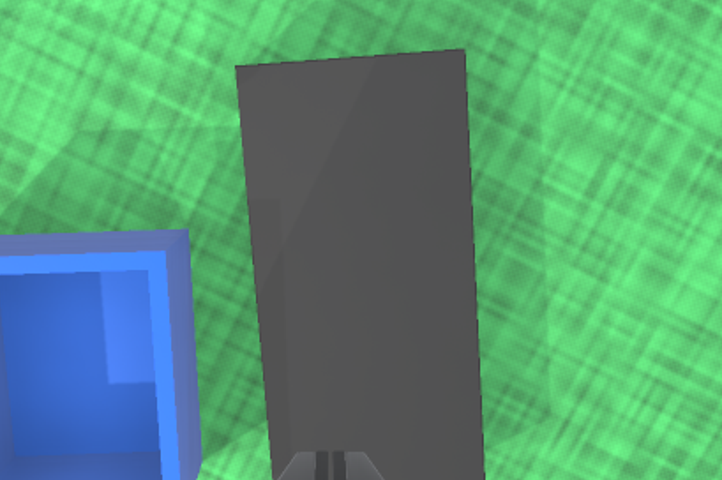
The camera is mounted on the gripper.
(1) left or right for the bin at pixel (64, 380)
Solution: Left, that's it.
(2) Which way and how far, on each of its three axes, should the hand travel to reach the box at pixel (366, 263)? (in mm)
Solution: The move is 15 millimeters right, 4 millimeters up and 201 millimeters forward.
(3) Distance and direction, both horizontal and vertical, from the gripper's aim to point (97, 29)? (in mm)
Solution: Jog 103 millimeters left and 103 millimeters up.
(4) Work out how the tool tip must move in its own frame to touch point (308, 138). (in mm)
Solution: 9 millimeters left, 56 millimeters up and 201 millimeters forward to get there.
(5) How far is the bin in front of your fingers, counting only the gripper's forward direction? (in mm)
Solution: 234 millimeters in the pointing direction.
